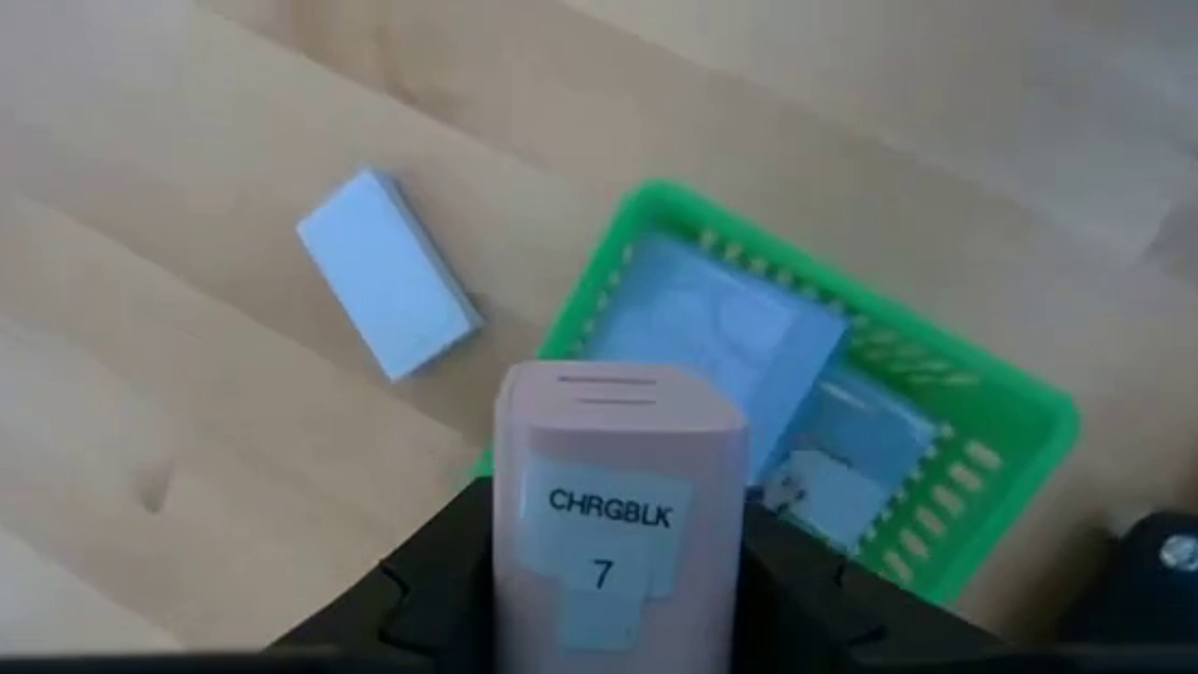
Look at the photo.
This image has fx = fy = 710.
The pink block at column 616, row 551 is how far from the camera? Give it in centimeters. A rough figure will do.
7 centimeters
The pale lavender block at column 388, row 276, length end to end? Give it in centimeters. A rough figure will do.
6 centimeters
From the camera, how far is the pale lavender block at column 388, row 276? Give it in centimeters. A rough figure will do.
23 centimeters
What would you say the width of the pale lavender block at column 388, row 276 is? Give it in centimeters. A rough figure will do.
4 centimeters
